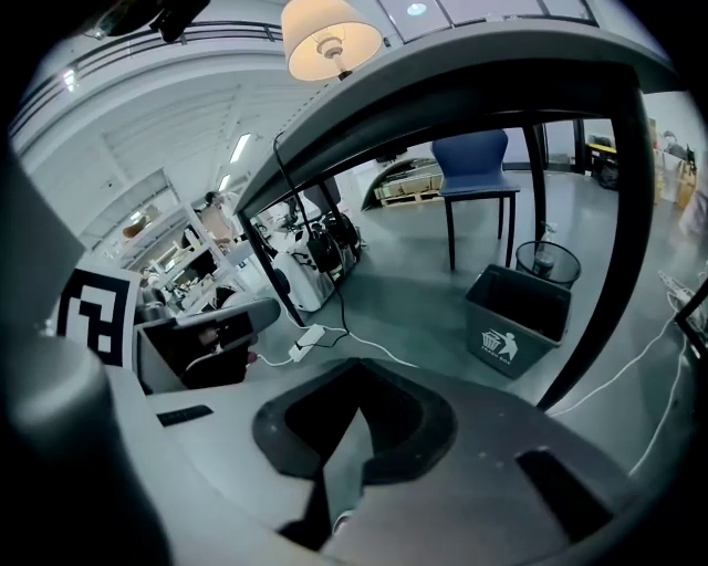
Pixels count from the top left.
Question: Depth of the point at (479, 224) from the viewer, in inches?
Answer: 44.2 in

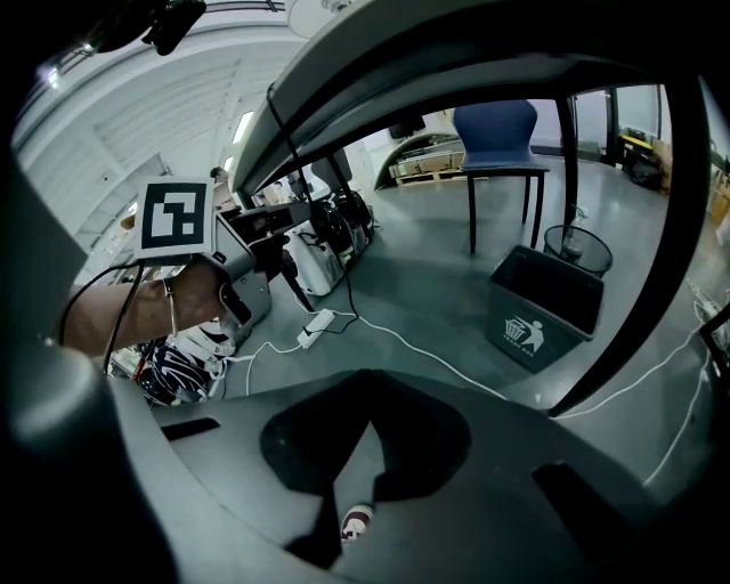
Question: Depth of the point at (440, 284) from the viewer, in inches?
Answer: 30.3 in

